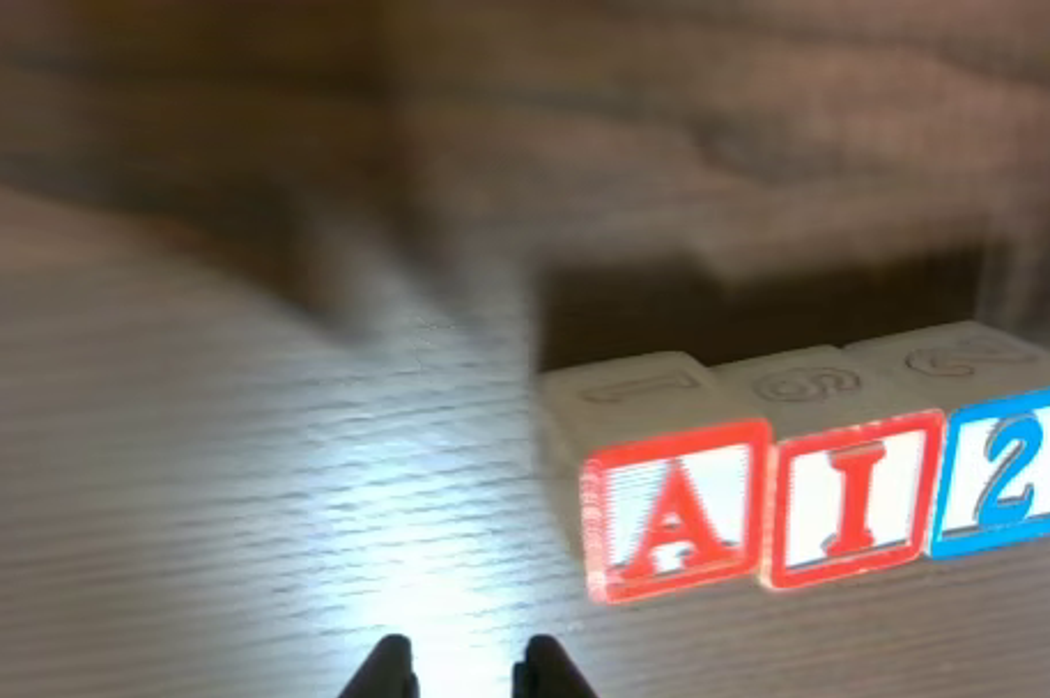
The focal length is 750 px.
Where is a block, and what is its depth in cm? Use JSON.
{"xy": [1023, 400], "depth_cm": 11.4}
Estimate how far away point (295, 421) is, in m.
0.127
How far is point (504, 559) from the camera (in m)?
0.147
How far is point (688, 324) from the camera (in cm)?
13.2
